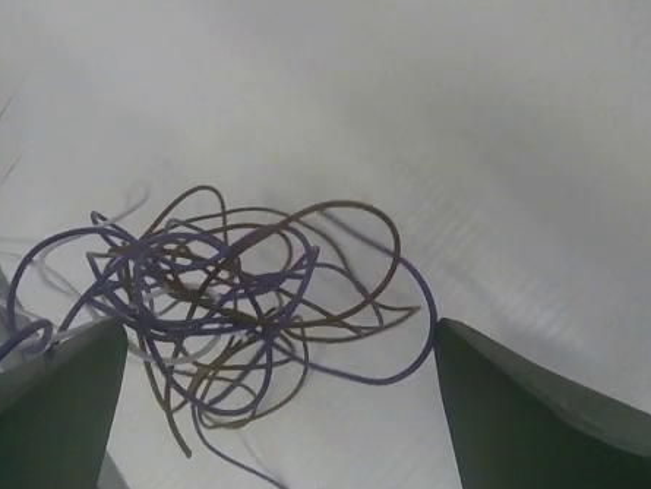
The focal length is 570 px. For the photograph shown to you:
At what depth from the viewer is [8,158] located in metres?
0.372

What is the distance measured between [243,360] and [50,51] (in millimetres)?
254

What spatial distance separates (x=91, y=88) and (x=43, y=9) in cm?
8.7

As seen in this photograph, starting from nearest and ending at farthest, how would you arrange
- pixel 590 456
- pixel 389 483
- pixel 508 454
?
1. pixel 590 456
2. pixel 508 454
3. pixel 389 483

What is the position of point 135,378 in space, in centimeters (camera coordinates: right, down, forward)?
(-10.2, 7.2, 29.5)

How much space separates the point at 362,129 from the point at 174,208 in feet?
0.358

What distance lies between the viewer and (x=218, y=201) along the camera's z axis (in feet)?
0.953

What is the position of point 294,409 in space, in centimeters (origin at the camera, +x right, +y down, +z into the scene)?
(-1.4, 7.4, 25.4)

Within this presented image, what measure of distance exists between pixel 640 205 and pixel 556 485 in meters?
0.156

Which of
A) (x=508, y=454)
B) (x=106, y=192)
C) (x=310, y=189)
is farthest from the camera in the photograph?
(x=106, y=192)

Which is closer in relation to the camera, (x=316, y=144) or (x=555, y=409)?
(x=555, y=409)

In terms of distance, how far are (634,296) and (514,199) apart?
5.5cm

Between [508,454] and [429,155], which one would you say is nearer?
[508,454]

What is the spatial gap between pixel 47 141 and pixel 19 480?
12.50 inches

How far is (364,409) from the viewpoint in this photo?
0.788ft

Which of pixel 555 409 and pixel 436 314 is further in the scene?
pixel 436 314

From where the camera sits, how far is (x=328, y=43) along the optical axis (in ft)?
0.920

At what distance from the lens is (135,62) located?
0.334 meters

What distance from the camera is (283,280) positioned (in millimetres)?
266

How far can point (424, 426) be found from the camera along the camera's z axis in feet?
0.751

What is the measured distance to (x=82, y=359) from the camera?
115 millimetres

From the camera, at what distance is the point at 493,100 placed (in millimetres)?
242

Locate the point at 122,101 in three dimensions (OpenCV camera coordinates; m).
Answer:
(-0.121, -0.084, 0.334)
